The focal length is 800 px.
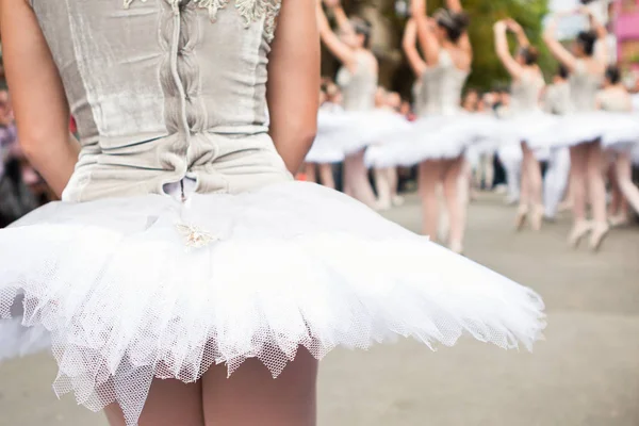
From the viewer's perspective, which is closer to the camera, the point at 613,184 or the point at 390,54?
the point at 613,184

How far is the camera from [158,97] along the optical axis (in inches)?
54.7

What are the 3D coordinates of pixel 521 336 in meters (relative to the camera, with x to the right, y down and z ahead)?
(0.35, 0.21, 1.38)

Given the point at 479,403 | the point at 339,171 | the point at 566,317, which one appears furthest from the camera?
the point at 339,171

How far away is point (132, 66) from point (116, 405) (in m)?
0.58

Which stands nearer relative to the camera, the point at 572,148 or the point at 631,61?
the point at 572,148

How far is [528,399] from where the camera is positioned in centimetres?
365

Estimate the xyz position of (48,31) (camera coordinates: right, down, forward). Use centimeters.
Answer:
(-47, -32, 139)

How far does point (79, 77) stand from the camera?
1.40 m

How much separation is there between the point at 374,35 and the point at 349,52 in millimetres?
11931

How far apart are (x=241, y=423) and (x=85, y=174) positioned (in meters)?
0.52

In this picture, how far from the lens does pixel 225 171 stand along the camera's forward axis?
55.6 inches

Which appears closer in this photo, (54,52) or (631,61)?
(54,52)

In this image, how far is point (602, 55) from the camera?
8609mm

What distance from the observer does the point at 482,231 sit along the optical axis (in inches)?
390

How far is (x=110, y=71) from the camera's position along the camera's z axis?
1.38m

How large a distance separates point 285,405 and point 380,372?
289 centimetres

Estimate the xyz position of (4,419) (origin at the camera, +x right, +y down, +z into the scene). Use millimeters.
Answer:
(-1428, 935, 3621)

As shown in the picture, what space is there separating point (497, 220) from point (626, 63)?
34027 millimetres

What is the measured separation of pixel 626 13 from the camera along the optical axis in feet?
140

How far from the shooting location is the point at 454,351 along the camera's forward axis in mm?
4500

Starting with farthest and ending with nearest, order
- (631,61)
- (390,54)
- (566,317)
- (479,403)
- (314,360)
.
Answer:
(631,61), (390,54), (566,317), (479,403), (314,360)

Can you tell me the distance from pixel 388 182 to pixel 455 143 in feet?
22.3
